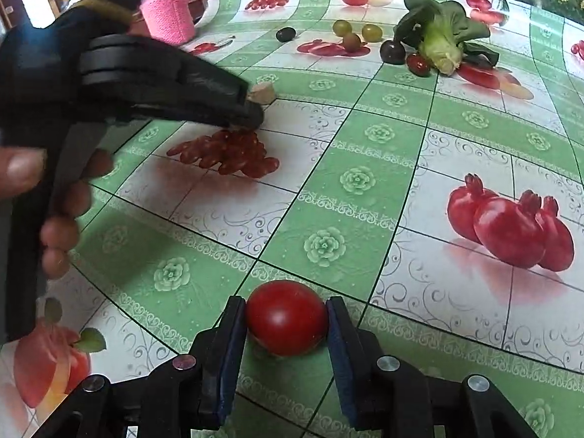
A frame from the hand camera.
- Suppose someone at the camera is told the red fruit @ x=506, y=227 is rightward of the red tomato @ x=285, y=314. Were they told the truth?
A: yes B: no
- A
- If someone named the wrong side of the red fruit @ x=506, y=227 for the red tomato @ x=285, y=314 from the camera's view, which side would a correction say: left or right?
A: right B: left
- B
